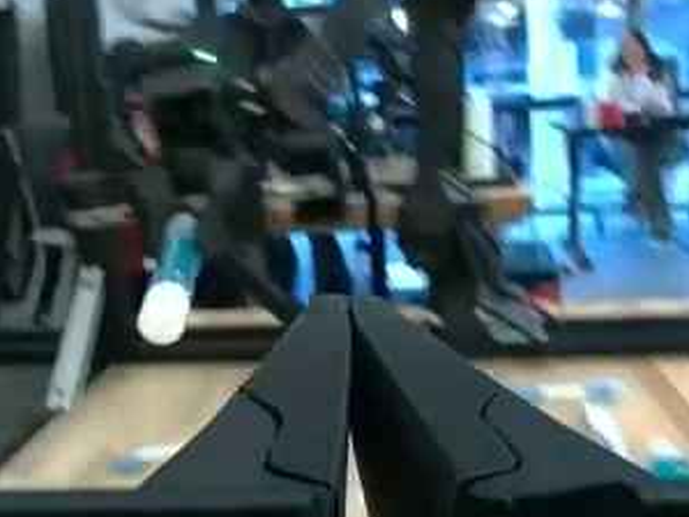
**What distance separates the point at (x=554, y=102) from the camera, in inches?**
The depth is 170.3 inches.

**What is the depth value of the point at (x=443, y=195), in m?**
Maybe 0.721 metres.

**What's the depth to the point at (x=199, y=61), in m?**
It's 0.503 metres away.

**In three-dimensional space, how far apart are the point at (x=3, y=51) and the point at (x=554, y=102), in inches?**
They're about 117.6 inches apart.

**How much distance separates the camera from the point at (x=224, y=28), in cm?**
Around 53.8 centimetres.

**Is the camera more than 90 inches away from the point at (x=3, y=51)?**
Yep.

